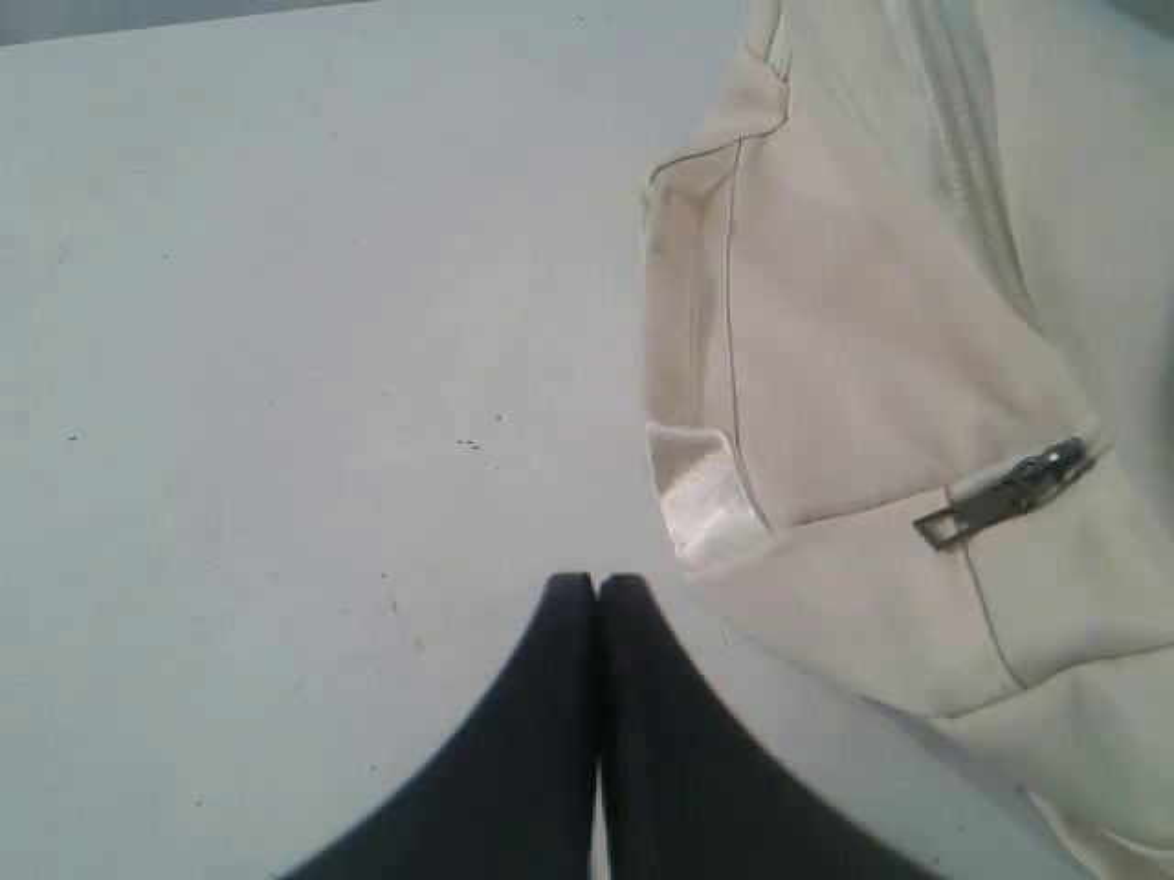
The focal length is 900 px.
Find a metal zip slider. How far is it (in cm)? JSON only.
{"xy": [1050, 472], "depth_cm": 21.5}
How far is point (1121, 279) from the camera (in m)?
0.140
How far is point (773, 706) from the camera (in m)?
0.253
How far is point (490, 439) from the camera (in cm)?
34.0
